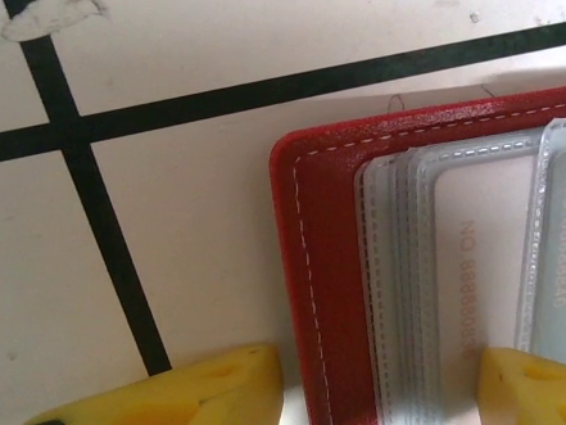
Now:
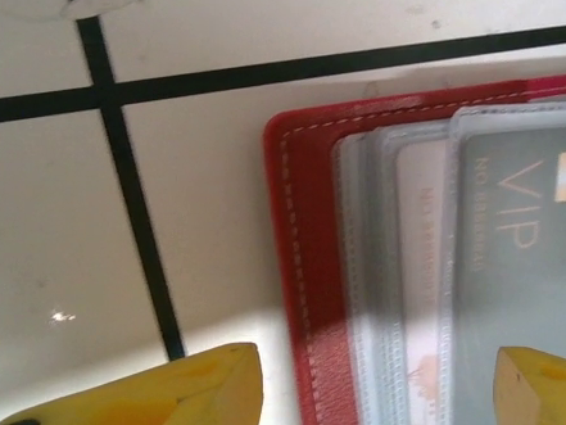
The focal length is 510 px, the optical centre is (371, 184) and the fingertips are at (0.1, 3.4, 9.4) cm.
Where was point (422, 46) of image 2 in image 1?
[457, 47]
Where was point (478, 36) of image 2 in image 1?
[525, 29]
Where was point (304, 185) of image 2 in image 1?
[321, 219]
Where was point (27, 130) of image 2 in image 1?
out of view
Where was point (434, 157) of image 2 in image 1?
[480, 182]
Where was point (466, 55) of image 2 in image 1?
[511, 54]
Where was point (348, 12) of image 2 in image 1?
[362, 10]
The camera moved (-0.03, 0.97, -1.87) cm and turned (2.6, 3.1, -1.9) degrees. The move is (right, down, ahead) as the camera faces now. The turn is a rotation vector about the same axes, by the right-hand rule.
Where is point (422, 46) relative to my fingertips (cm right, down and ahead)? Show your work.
Match in image 1: (457, 47)
Lens distortion: small
Without the rotation = (457, 47) rotated by (-2.6, -3.1, 1.9) degrees = (432, 75)
Shift in y = 75 - 46 = 29 px
Pixels from centre = 75 - 184 = -109 px
Depth = (focal length * move down - pixels from centre * move ahead) / shift = (510 * 0.97 - (-109) * (-1.87)) / 29 = (494.7 - 203.83) / 29 = 290.87 / 29 = 10.0 cm
Right of the camera = (x - centre x) * depth / focal length = (422 - 371) * 10.0 / 510 = 1.0 cm
Down from the camera = (y - centre y) * depth / focal length = (46 - 184) * 10.0 / 510 = -2.7 cm
From the fingertips = (right, down, depth) - fingertips = (1.0, -2.7, 10.0) - (0.1, 3.4, 9.4) = (0.9, -6.1, 0.6) cm
Between the fingers? no
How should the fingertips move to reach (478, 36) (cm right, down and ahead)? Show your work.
Match in image 1: (525, 29)
Lens distortion: small
Without the rotation = (525, 29) rotated by (-2.6, -3.1, 1.9) degrees = (498, 61)
Shift in y = 61 - 36 = 25 px
Pixels from centre = 61 - 184 = -123 px
Depth = (focal length * move down - pixels from centre * move ahead) / shift = (510 * 0.97 - (-123) * (-1.87)) / 25 = (494.7 - 230.01) / 25 = 264.69 / 25 = 10.6 cm
Right of the camera = (x - centre x) * depth / focal length = (478 - 371) * 10.6 / 510 = 2.2 cm
Down from the camera = (y - centre y) * depth / focal length = (36 - 184) * 10.6 / 510 = -3.1 cm
From the fingertips = (right, down, depth) - fingertips = (2.2, -3.1, 10.6) - (0.1, 3.4, 9.4) = (2.1, -6.5, 1.2) cm
Between the fingers? no
